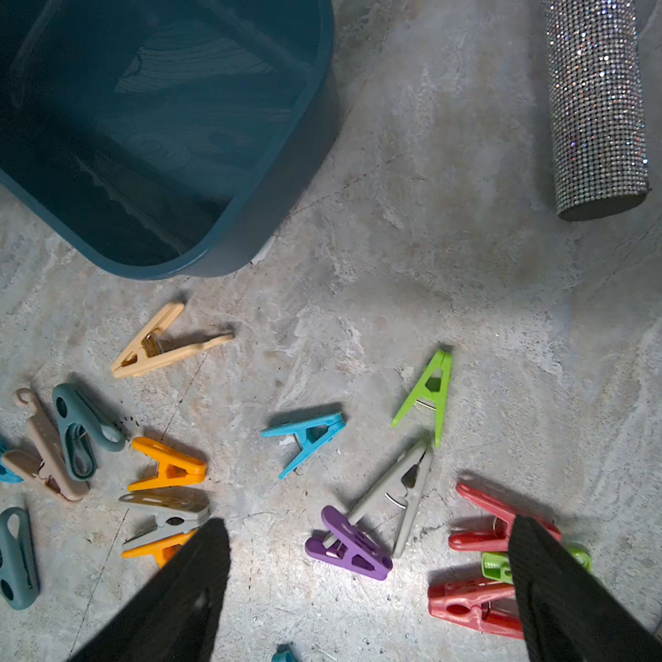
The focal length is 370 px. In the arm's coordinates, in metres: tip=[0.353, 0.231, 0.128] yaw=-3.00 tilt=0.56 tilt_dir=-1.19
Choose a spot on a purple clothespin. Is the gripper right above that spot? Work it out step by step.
Purple clothespin: at (348, 544)
Going straight down, the gripper lands at: (390, 439)
Offset right in the image ≈ -0.022 m
Offset up in the image ≈ -0.051 m
Image right, in the arm's axes = (cos(yaw), sin(yaw)) = (cos(-3.00), sin(-3.00)) = (-0.990, -0.141)
Image up, in the arm's axes = (-sin(yaw), cos(yaw)) = (0.141, -0.990)
Move = offset right * image right + offset up * image up = -0.022 * (-0.990, -0.141) + (-0.051) * (0.141, -0.990) = (0.015, 0.054) m
Goal = tip + move = (0.353, 0.231) + (0.015, 0.054) = (0.368, 0.285) m
Distance to move = sqrt(0.015^2 + 0.054^2) = 0.056 m
Lined up (within 0.02 m)? 0.056 >= 0.02, so no
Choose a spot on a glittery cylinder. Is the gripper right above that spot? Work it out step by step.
Glittery cylinder: at (594, 103)
Going straight down, the gripper lands at: (390, 439)
Offset right in the image ≈ 0.098 m
Offset up in the image ≈ 0.157 m
Image right, in the arm's axes = (cos(yaw), sin(yaw)) = (cos(-3.00), sin(-3.00)) = (-0.990, -0.141)
Image up, in the arm's axes = (-sin(yaw), cos(yaw)) = (0.141, -0.990)
Move = offset right * image right + offset up * image up = 0.098 * (-0.990, -0.141) + 0.157 * (0.141, -0.990) = (-0.075, -0.169) m
Goal = tip + move = (0.353, 0.231) + (-0.075, -0.169) = (0.278, 0.062) m
Distance to move = sqrt((-0.075)^2 + (-0.169)^2) = 0.185 m
Lined up (within 0.02 m)? 0.185 >= 0.02, so no
